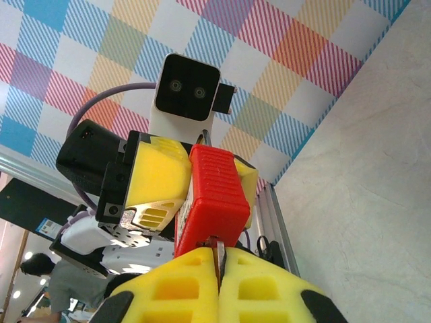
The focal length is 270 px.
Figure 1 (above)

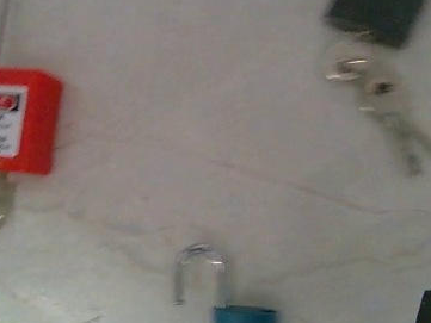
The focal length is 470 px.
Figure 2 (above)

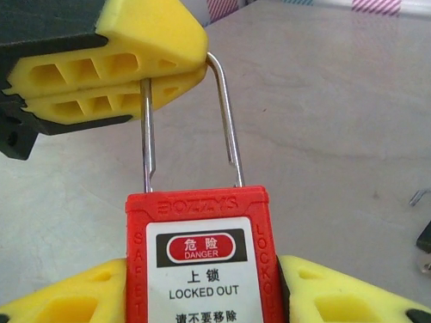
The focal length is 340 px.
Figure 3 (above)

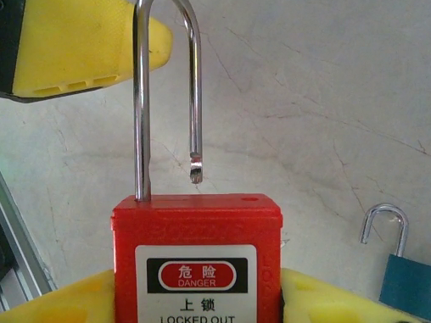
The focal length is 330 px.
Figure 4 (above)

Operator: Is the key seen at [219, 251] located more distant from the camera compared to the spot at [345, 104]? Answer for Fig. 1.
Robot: Nope
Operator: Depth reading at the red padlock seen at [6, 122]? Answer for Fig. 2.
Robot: 7.6 inches
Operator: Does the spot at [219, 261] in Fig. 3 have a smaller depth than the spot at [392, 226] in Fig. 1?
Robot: Yep
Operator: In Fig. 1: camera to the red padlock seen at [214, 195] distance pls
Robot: 3.7 inches
